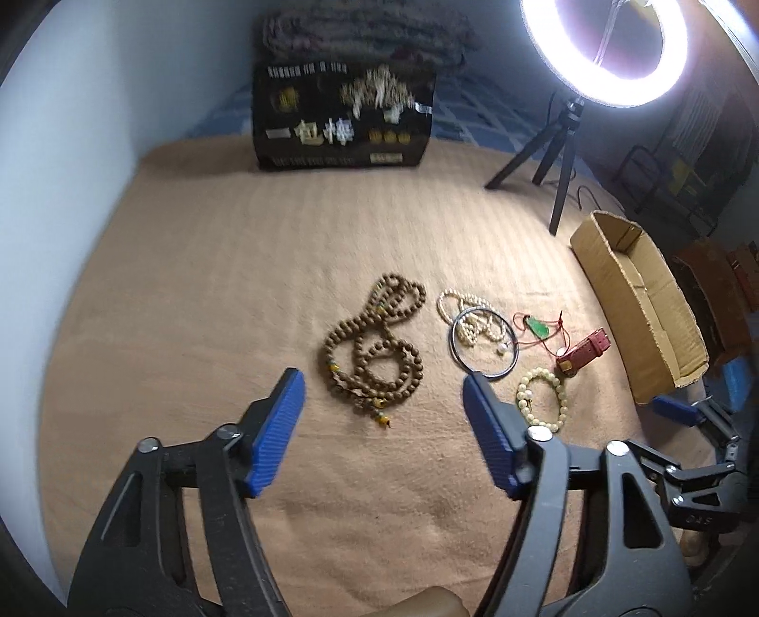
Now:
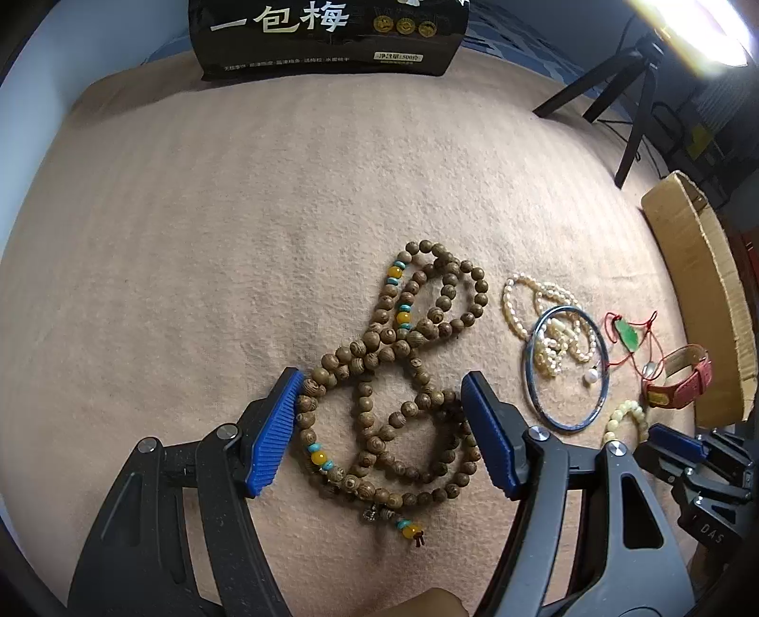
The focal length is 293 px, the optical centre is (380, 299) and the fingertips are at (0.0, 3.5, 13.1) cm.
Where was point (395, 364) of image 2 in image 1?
[376, 329]
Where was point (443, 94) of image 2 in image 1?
[415, 183]
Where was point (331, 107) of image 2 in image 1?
[343, 197]
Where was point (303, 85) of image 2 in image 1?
[326, 179]
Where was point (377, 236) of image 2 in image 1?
[368, 271]
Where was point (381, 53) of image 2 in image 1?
[374, 154]
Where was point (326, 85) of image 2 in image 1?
[340, 179]
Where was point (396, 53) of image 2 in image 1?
[384, 154]
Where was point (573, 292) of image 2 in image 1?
[488, 301]
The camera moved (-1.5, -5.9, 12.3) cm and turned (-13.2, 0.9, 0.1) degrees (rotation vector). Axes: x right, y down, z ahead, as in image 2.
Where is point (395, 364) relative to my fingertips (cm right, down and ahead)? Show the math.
In image 1: (376, 329)
Lens distortion: small
Without the rotation = (376, 329) rotated by (13.2, -0.9, -0.1) degrees = (371, 261)
Parallax in y = 261 - 364 = -103 px
Pixels from centre = 261 - 299 = -38 px
Depth = (focal length · move down - pixels from centre · move ahead) / parallax = (293 · (-5.9) - (-38) · 12.3) / (-103) = (-1728.7 - (-467.4)) / (-103) = -1261.3 / (-103) = 12.2 cm
Right of the camera = (x - centre x) · depth / focal length = (395 - 380) · 12.2 / 293 = 0.6 cm
Down from the camera = (y - centre y) · depth / focal length = (364 - 299) · 12.2 / 293 = 2.7 cm
From the fingertips = (right, down, depth) - fingertips = (0.6, 2.7, 12.2) - (0.0, 3.5, 13.1) = (0.6, -0.8, -0.9) cm
Between the fingers? yes
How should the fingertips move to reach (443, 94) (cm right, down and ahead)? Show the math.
In image 1: (415, 183)
Lens distortion: too large to triangulate
Depth by eye ≈ 20.8 cm
Right of the camera ≈ 5.6 cm
Down from the camera ≈ -18.0 cm
From the fingertips = (right, down, depth) - fingertips = (5.6, -18.0, 20.8) - (0.0, 3.5, 13.1) = (5.6, -21.5, 7.7) cm
Between the fingers? no
